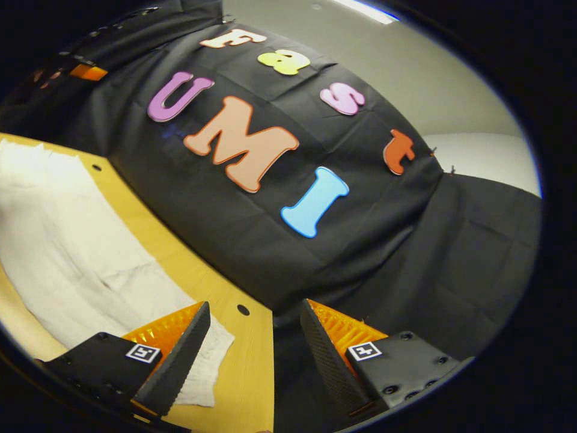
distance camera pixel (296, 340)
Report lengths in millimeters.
It's about 729 mm away.
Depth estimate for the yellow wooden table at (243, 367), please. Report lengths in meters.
Somewhere near 0.314 m.
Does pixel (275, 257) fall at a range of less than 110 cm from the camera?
yes
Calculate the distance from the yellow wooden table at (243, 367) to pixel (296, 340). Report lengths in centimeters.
50.5 cm or so.
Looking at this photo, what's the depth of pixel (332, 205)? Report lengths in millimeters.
The camera is 821 mm from pixel (332, 205).
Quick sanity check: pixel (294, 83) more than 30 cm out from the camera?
yes
